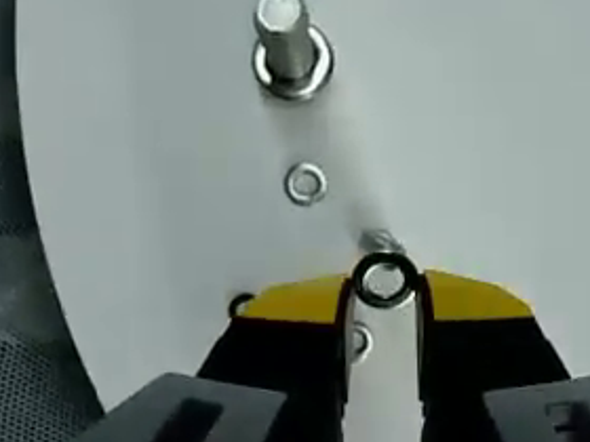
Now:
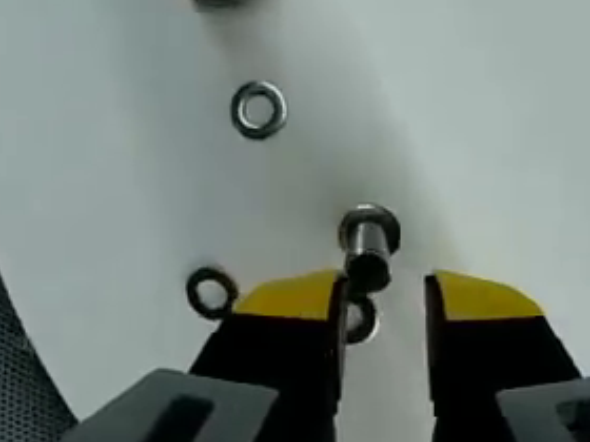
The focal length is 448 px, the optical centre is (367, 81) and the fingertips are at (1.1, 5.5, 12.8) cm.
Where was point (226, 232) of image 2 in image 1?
[263, 269]
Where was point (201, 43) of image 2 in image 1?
[263, 129]
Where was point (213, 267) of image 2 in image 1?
[250, 294]
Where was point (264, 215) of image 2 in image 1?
[298, 261]
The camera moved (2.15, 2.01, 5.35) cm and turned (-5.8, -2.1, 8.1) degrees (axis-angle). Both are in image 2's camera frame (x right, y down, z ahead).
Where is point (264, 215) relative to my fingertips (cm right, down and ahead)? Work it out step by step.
Match in image 1: (298, 261)
Lens distortion: significant, but it mostly cancels in the depth
Corrected for the turn = (298, 261) rotated by (5.8, 2.1, -8.1) degrees = (339, 216)
Shift in x = 339 - 264 = 75 px
Pixels from centre = 339 - 367 = -28 px
Depth = (focal length * move right - pixels from centre * move ahead) / shift = (448 * 2.15 - (-28) * 5.35) / 75 = (963.2 - (-149.8)) / 75 = 1113 / 75 = 14.8 cm
Right of the camera ≈ -3.6 cm
Down from the camera ≈ 4.7 cm
From the fingertips = (right, down, depth) - fingertips = (-3.6, 4.7, 14.8) - (1.1, 5.5, 12.8) = (-4.7, -0.8, 2.0) cm
Between the fingers? no
